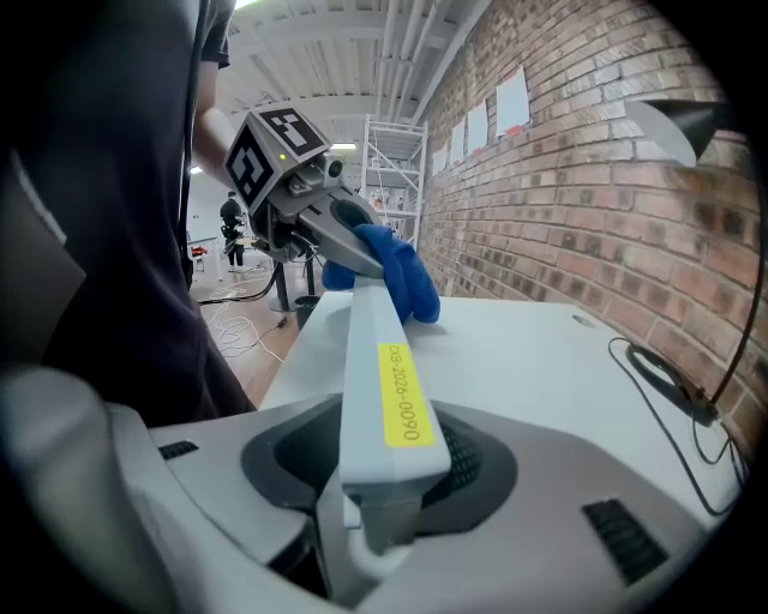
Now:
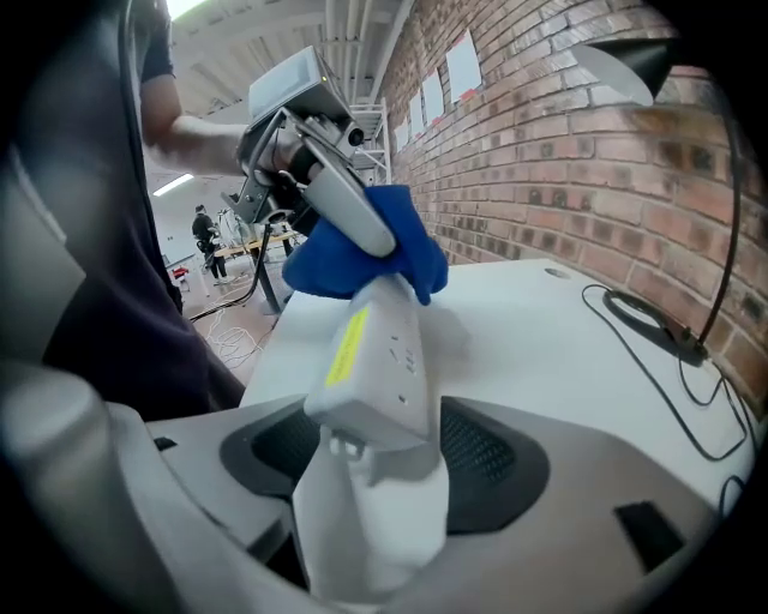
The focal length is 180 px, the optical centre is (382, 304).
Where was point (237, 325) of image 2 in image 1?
[242, 315]
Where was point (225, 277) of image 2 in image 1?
[240, 266]
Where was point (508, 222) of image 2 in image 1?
[537, 262]
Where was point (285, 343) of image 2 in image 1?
[311, 356]
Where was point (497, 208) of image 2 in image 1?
[528, 246]
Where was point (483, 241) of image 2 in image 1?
[508, 277]
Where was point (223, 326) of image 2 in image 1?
[229, 314]
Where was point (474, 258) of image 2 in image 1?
[496, 293]
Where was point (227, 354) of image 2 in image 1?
[227, 342]
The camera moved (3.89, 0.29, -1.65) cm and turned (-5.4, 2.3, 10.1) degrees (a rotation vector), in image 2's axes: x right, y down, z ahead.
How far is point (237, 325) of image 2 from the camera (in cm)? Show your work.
Same point in image 1: (242, 315)
Lens distortion: too large to triangulate
Depth by eye: about 156.9 cm
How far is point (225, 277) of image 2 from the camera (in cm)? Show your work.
Same point in image 1: (240, 266)
Lens distortion: too large to triangulate
Depth by eye: about 286.0 cm
